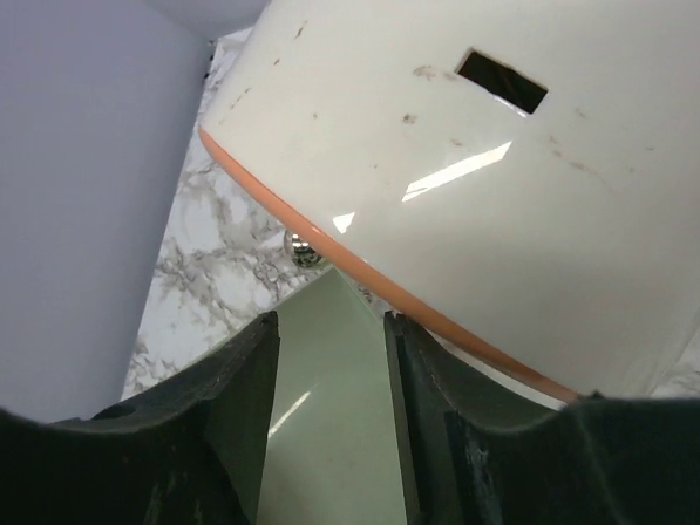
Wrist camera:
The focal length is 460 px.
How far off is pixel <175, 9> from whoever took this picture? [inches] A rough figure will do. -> About 27 inches.
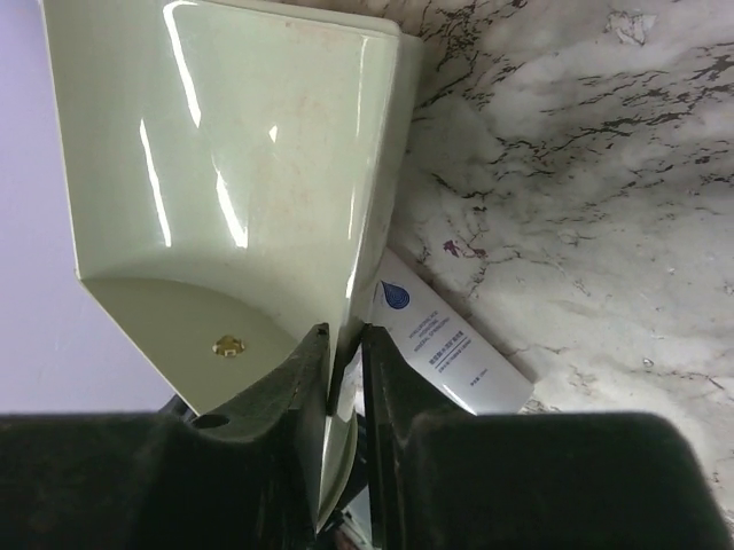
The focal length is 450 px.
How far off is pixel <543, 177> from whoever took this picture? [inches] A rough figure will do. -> About 6 inches.
